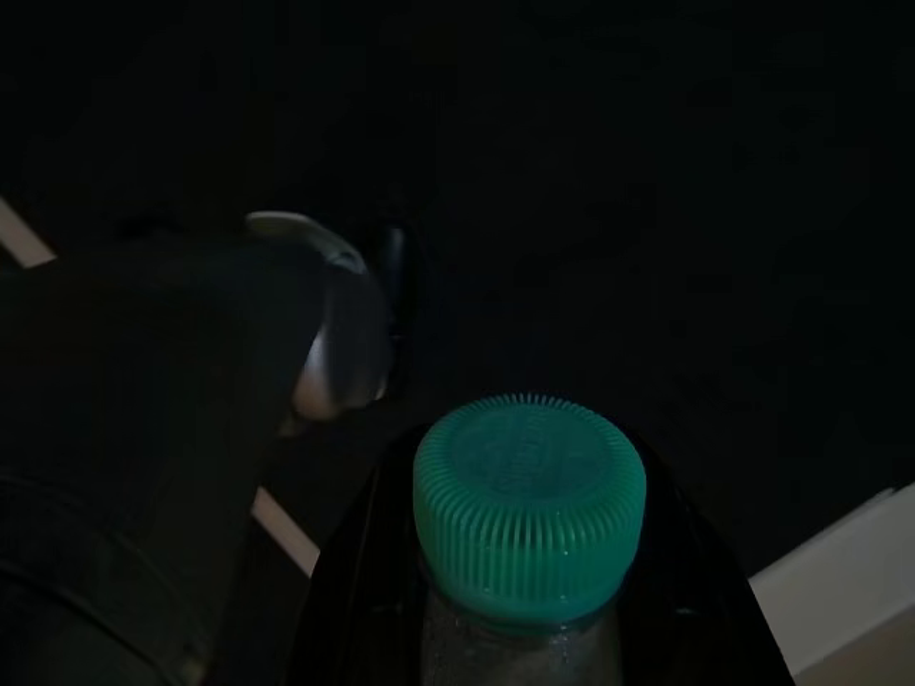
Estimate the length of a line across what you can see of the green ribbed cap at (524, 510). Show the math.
Real size ≈ 2.6 cm
Edge pixels: (415, 510), (642, 510)
Size in pixels = 642 - 415 = 227 px
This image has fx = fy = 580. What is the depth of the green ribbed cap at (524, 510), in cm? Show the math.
Distance from the camera = focal length × real size / size in pixels = 580 × 2.6 / 227 = 6.6 cm
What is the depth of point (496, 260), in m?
0.579
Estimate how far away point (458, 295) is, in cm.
58.5
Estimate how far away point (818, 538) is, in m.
0.642
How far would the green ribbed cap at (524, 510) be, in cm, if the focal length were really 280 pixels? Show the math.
Distance from the camera = focal length × real size / size in pixels = 280 × 2.6 / 227 = 3.2 cm
